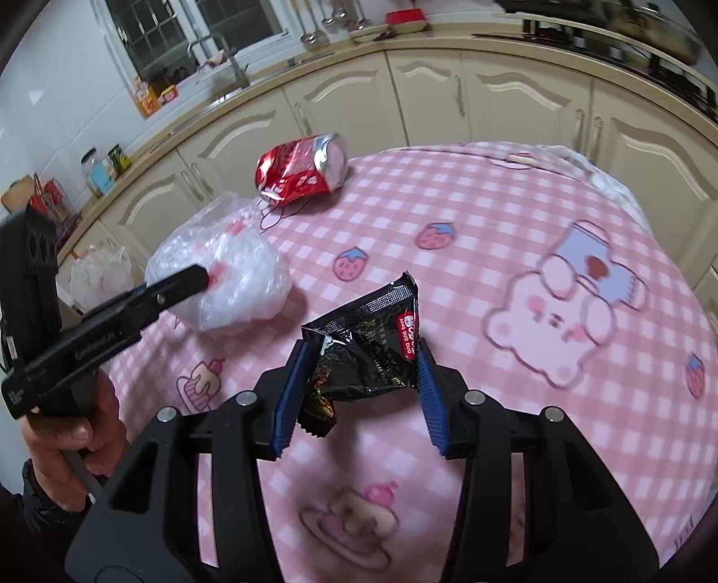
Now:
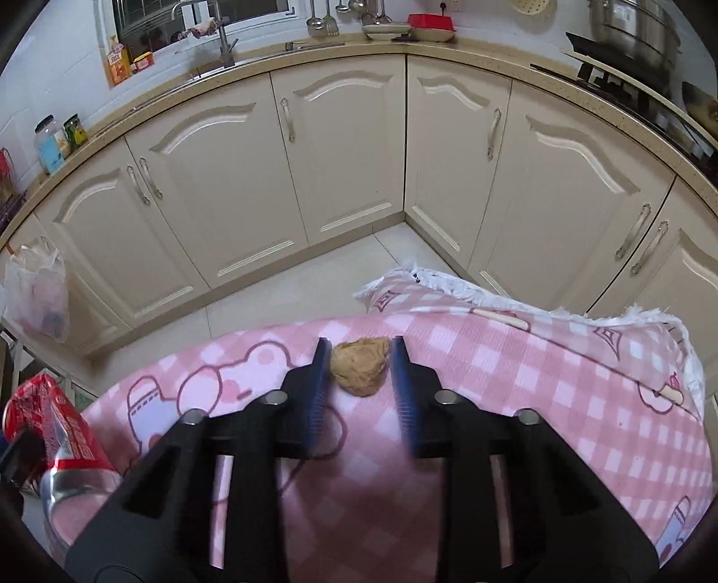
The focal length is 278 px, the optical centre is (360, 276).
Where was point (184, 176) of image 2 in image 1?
[229, 172]
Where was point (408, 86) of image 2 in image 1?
[392, 75]
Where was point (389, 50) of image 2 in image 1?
[369, 50]
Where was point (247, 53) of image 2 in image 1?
[258, 73]
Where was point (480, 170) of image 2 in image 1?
[459, 127]
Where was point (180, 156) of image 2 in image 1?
[224, 158]
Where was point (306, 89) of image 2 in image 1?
[312, 92]
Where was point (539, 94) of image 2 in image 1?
[479, 55]
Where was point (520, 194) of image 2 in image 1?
[491, 136]
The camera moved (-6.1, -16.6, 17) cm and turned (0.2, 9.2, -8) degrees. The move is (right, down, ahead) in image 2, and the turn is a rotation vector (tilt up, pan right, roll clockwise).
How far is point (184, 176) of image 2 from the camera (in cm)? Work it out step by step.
In image 1: (229, 172)
Lens distortion: too large to triangulate
Estimated depth ~ 63.4 cm
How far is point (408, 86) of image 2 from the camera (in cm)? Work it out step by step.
In image 1: (392, 75)
Lens distortion: too large to triangulate
Estimated depth ~ 74.7 cm
